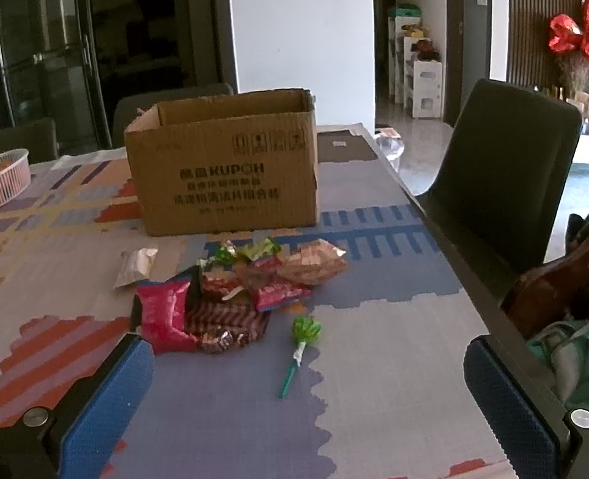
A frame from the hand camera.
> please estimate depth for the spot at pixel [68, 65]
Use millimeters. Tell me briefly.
Roughly 1527 mm from the viewpoint.
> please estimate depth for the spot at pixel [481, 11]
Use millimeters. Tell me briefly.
Roughly 2542 mm from the viewpoint.
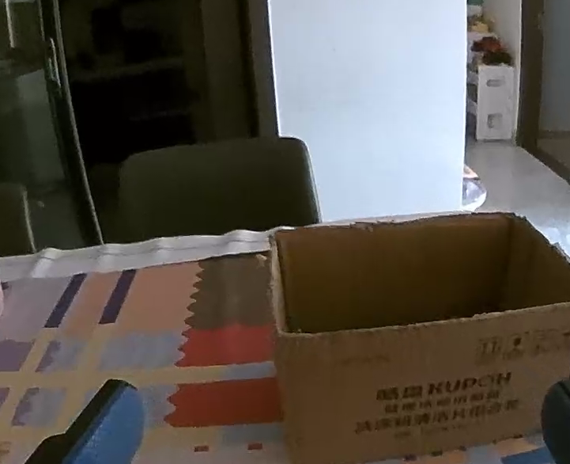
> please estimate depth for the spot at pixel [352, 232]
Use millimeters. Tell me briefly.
Roughly 425 mm from the viewpoint.
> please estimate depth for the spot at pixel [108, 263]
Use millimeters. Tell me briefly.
Roughly 739 mm from the viewpoint.
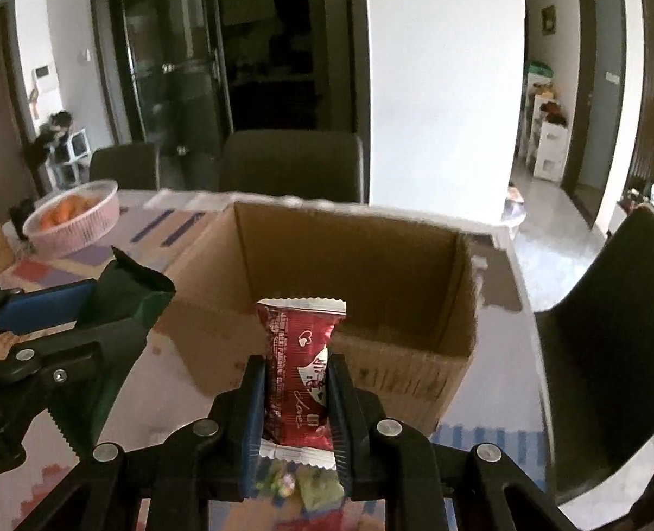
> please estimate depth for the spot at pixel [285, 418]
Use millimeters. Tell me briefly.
Roughly 100 mm from the viewpoint.
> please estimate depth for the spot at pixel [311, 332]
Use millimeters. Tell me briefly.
Roughly 111 mm from the viewpoint.
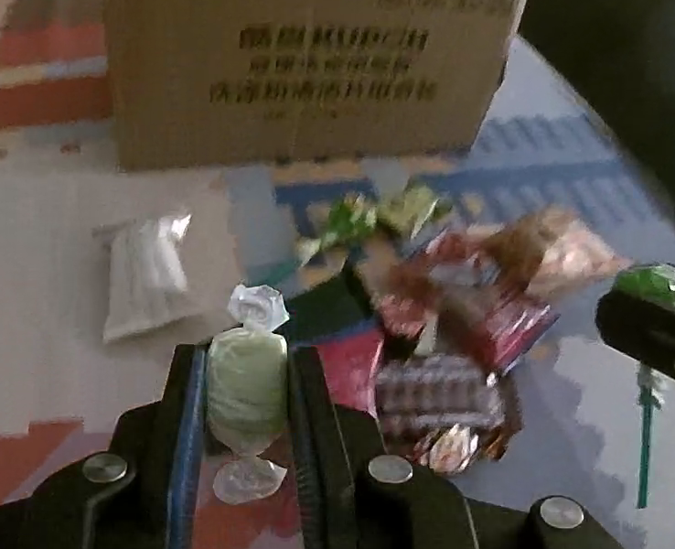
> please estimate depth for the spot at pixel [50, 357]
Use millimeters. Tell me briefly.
Roughly 229 mm from the viewpoint.
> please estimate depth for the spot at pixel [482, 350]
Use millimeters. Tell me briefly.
Roughly 256 mm from the viewpoint.
